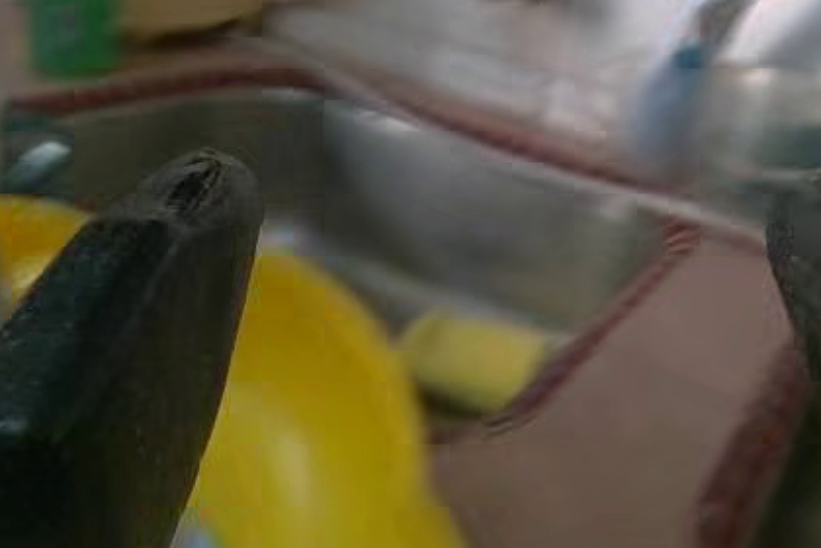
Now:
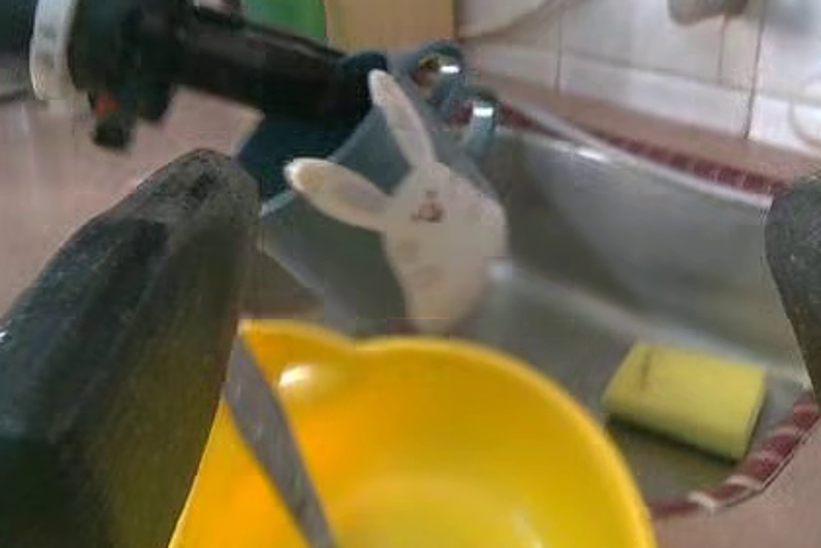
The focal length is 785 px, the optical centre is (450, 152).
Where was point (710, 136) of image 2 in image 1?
[508, 113]
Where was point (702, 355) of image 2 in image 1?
[486, 322]
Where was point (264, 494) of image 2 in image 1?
out of view
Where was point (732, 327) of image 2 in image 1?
[515, 296]
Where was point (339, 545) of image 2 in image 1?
hidden
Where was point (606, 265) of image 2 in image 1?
[401, 235]
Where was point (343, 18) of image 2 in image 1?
out of view
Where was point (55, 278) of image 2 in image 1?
on the gripper
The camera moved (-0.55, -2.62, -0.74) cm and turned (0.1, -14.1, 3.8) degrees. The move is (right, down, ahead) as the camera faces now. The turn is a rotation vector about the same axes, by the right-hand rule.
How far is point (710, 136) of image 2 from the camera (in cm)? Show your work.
Match in image 1: (508, 113)
Lens distortion: small
Without the rotation = (508, 113) rotated by (-0.1, 14.1, -3.8) degrees = (707, 102)
Parallax in y = 102 - 136 = -34 px
Pixels from centre = 102 - 152 = -50 px
Depth = (focal length · move down - pixels from centre · move ahead) / parallax = (785 · (-2.62) - (-50) · (-0.74)) / (-34) = (-2056.7 - 37) / (-34) = -2093.7 / (-34) = 61.6 cm
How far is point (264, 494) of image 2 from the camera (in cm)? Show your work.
Match in image 1: out of view, so can't triangulate
Estimated depth ≈ 19.5 cm
